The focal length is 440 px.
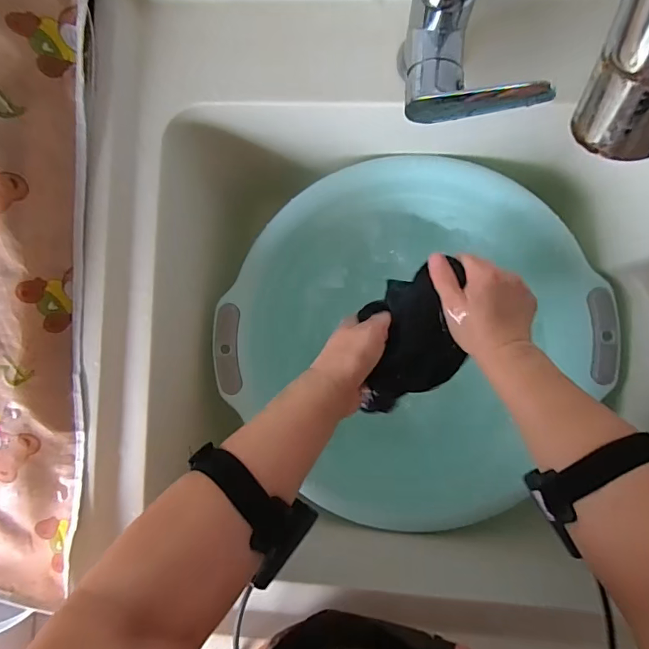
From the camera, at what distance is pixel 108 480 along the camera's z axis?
0.38m

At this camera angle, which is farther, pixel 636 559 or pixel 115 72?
pixel 115 72

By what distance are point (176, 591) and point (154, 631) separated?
2.1cm

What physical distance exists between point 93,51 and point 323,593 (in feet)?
1.67

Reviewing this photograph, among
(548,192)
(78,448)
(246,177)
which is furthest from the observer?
(246,177)

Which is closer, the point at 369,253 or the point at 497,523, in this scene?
the point at 497,523

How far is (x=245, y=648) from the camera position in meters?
0.36

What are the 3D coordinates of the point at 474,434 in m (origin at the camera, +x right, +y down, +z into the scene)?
(0.169, 0.123, 0.494)

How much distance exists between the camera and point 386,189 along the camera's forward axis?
1.589 feet

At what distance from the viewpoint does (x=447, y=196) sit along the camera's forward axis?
48.0 centimetres

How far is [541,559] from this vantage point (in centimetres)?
39.8

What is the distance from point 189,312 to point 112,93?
0.20 m

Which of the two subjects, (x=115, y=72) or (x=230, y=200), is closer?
(x=115, y=72)

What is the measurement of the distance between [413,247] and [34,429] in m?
0.42

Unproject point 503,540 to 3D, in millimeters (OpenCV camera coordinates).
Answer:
(173, 209, 425)

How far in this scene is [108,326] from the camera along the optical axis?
38.2 cm

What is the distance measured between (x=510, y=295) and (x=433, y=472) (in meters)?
0.22

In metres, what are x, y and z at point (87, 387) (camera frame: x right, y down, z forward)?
(-0.203, 0.054, 0.375)

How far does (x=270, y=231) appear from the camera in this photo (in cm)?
46.4

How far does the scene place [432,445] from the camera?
49.8 centimetres

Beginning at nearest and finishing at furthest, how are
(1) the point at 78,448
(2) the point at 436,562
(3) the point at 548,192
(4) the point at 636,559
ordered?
1. (4) the point at 636,559
2. (1) the point at 78,448
3. (2) the point at 436,562
4. (3) the point at 548,192

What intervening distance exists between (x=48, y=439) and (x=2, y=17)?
0.34 meters

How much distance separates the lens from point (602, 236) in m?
0.44
